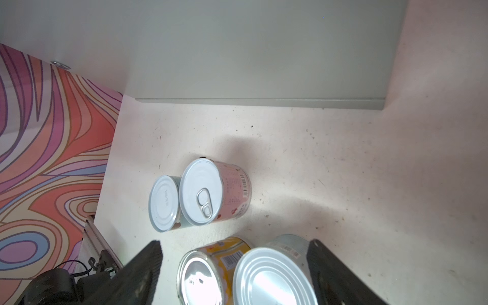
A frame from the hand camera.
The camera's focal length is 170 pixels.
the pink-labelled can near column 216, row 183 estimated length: 3.7 in.
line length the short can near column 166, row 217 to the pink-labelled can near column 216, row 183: 4.0 in.
